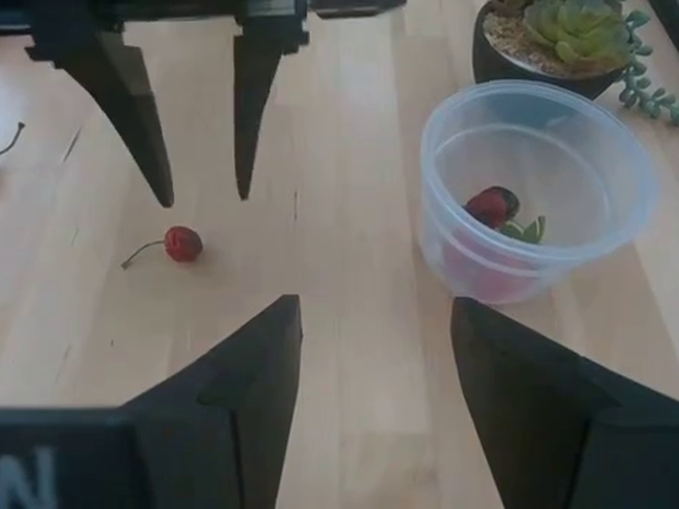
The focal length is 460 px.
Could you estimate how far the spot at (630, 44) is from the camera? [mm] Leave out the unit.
281

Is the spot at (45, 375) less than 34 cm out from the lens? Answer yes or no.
yes

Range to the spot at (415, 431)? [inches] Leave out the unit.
9.2

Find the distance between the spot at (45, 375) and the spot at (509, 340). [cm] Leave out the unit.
25.2

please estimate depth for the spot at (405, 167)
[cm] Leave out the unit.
31.8

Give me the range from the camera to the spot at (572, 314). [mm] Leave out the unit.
267

